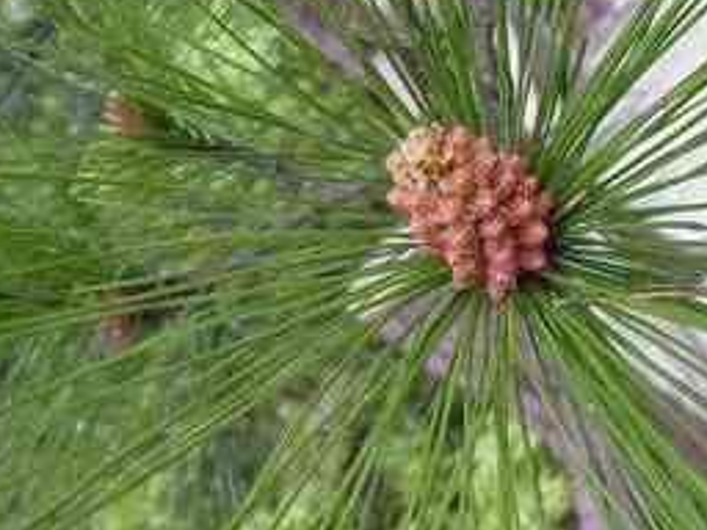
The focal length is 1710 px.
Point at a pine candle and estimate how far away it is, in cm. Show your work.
Location: (470, 208)
Opposite edges: (407, 139), (537, 271)
Span in pixels = sqrt((537 - 407)**2 + (271 - 139)**2) = 185 px
Actual span ~ 4.3 cm
Distance = focal length * actual span / span in pixels = 1710 * 4.3 / 185 = 39.7 cm
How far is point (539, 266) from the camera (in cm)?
39.9
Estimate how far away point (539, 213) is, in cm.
40.0
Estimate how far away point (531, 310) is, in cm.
39.8
